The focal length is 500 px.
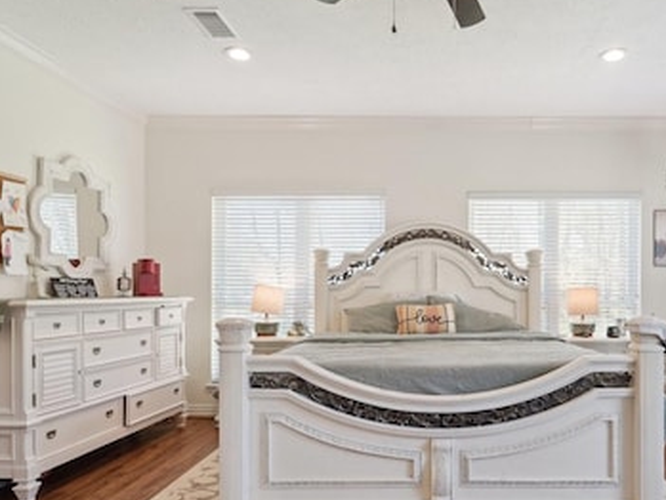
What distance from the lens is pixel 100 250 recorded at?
4.51 meters

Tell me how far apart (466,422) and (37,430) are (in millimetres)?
2461

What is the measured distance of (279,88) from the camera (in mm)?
4201

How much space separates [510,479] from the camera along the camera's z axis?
2173 millimetres

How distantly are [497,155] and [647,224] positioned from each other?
155cm

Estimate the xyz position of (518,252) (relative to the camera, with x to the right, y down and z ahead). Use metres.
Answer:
(1.74, 0.03, 4.43)

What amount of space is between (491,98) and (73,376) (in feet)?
11.8

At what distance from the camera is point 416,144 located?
468 centimetres

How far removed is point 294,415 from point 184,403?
2517 millimetres

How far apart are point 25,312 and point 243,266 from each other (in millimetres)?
2011

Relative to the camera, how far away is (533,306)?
162 inches

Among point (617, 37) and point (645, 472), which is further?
point (617, 37)

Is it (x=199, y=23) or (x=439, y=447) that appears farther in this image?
(x=199, y=23)

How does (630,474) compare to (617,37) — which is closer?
(630,474)

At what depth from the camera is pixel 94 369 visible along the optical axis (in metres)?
3.59

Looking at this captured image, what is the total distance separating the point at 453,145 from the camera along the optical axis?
15.1 ft

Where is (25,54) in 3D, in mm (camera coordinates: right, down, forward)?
(-1947, -1263, 3851)

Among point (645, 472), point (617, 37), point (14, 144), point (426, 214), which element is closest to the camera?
point (645, 472)

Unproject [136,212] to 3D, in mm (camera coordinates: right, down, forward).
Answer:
(-1713, -314, 5028)

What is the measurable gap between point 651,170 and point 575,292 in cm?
142

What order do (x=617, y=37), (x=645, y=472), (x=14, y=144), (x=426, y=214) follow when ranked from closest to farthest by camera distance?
(x=645, y=472)
(x=617, y=37)
(x=14, y=144)
(x=426, y=214)

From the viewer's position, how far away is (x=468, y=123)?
15.0ft

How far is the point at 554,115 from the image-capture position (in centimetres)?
435
